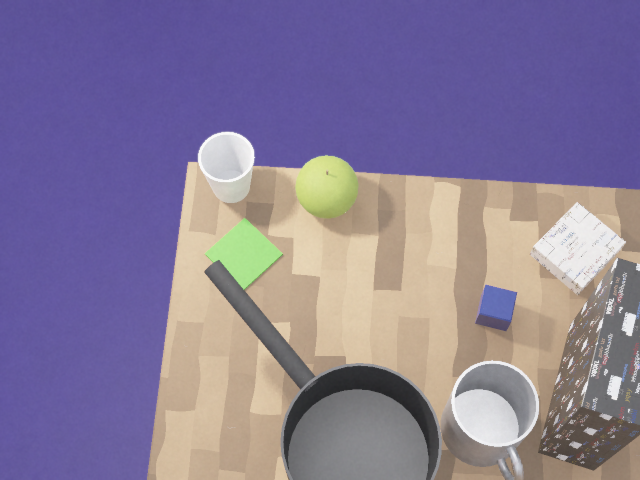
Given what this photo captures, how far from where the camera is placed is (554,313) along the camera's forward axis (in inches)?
50.10

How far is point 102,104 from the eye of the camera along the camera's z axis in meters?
2.368

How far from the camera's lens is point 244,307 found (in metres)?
1.155

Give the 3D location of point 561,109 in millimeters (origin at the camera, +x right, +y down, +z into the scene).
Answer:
(537, -290, 2363)

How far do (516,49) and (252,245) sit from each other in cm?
131.6

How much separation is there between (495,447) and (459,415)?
0.120 meters

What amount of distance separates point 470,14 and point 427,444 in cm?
148.4

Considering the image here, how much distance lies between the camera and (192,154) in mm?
2320

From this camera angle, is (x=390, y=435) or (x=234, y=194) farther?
(x=234, y=194)

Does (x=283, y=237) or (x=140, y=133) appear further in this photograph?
(x=140, y=133)

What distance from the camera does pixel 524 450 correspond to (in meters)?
1.209

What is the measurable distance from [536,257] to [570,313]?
0.079 metres

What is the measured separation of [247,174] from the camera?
1.261 meters

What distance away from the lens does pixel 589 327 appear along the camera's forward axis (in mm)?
1106

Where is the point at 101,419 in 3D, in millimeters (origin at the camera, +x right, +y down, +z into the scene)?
(-431, 354, 2095)

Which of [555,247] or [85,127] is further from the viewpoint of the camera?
[85,127]

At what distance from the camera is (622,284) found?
3.455ft
